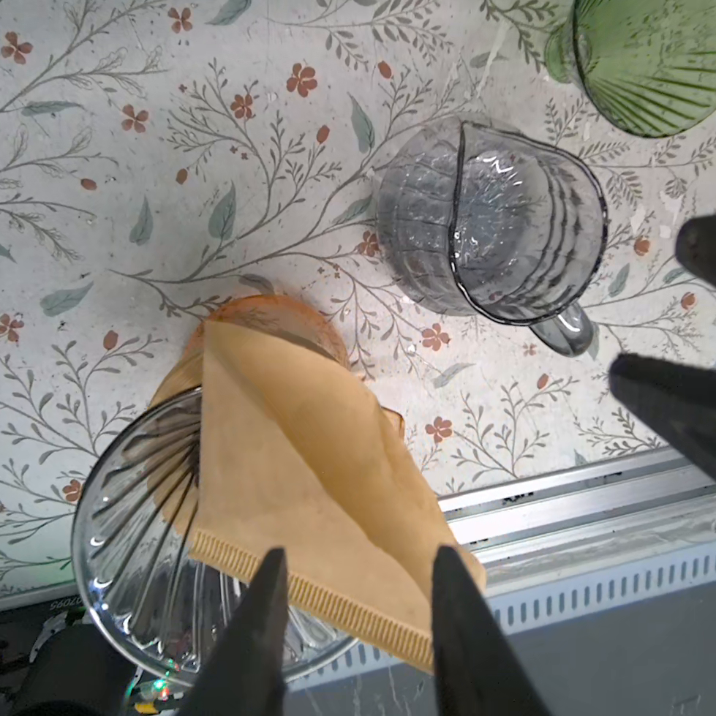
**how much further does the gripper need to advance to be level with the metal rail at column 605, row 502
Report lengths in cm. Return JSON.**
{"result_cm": 21.2}

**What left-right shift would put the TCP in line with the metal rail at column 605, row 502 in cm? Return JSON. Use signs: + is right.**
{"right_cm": 19.6}

